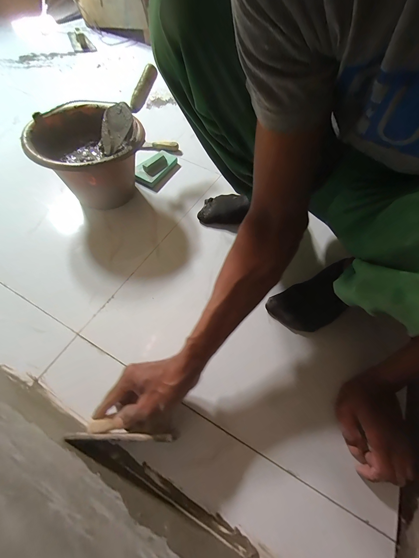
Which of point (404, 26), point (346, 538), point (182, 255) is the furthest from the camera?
point (182, 255)

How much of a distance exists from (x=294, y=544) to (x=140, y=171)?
83.4 cm

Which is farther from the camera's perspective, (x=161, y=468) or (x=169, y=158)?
(x=169, y=158)

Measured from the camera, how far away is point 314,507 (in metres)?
0.342

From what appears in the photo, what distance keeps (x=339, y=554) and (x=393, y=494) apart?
0.382 feet

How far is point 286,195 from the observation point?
0.309 meters

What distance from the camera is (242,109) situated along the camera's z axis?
12.99 inches

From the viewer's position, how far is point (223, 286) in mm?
342

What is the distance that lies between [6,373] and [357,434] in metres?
0.605

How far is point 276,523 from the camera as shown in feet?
1.082

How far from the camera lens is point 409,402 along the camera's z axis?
1.259ft

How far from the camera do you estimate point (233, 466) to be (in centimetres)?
35.1

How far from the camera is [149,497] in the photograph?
0.309m

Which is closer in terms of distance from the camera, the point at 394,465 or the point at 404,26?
the point at 404,26

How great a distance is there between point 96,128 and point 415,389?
2.969ft

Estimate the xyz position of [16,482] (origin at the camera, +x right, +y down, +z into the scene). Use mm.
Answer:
(-163, 172, 193)

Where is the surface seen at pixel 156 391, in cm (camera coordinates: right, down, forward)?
(-7.1, 15.2, 30.7)

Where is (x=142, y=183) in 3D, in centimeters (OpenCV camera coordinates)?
(-19.3, -27.4, 65.1)

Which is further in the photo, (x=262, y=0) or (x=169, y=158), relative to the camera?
(x=169, y=158)

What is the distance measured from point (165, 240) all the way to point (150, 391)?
1.182ft

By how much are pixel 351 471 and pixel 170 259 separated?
509mm

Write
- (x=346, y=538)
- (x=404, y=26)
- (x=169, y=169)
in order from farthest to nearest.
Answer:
1. (x=169, y=169)
2. (x=346, y=538)
3. (x=404, y=26)

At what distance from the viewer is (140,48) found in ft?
4.331
